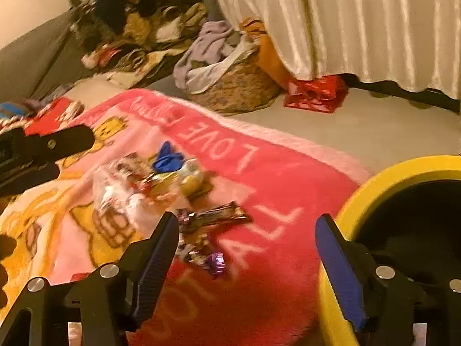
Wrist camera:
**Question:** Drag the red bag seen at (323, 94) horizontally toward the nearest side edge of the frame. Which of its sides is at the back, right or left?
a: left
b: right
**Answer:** a: left

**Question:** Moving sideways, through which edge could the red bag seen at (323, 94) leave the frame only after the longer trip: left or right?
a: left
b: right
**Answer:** a: left

